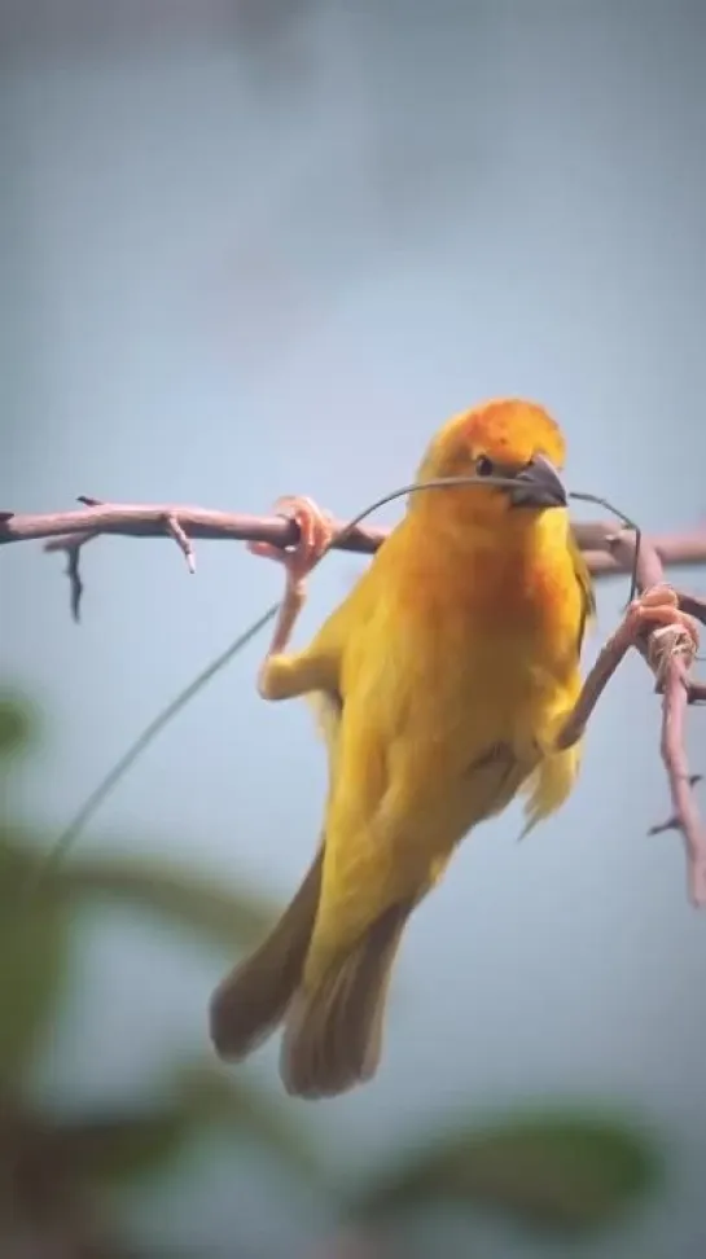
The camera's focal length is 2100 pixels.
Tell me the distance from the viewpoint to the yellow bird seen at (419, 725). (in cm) roughly 38 cm
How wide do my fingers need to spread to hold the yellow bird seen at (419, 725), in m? roughly 0.06 m
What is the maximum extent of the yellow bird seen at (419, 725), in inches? roughly 5 in
